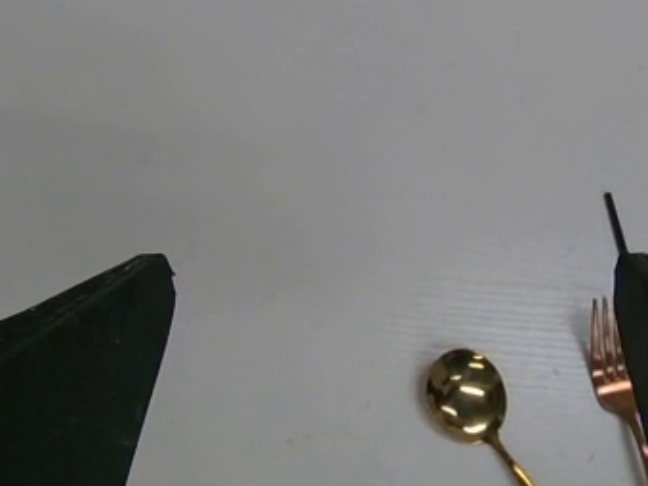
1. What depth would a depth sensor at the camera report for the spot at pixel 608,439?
37.1 centimetres
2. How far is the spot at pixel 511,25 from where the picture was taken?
44.5 centimetres
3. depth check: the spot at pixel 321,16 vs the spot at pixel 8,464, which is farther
the spot at pixel 321,16
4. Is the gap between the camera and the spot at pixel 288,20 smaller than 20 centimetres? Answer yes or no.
no
